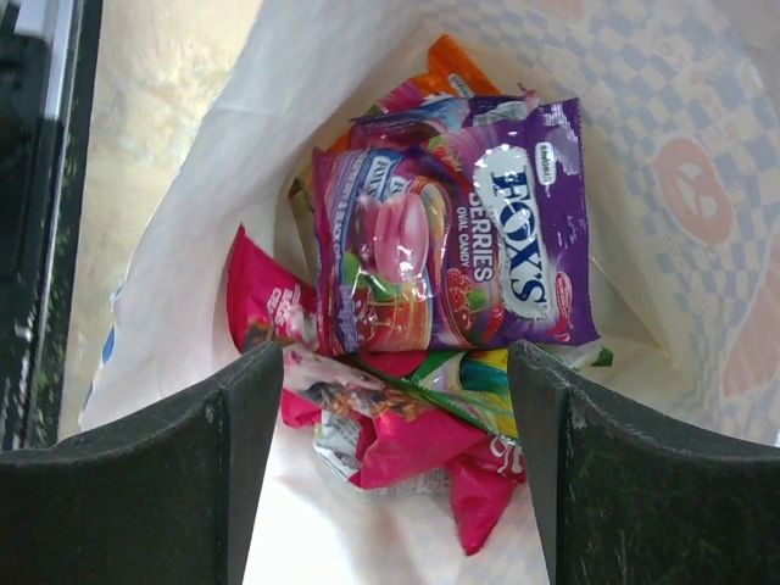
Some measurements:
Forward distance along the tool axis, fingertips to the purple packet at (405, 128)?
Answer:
~18.2 cm
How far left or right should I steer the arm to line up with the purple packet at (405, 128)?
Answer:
0.6 cm to the right
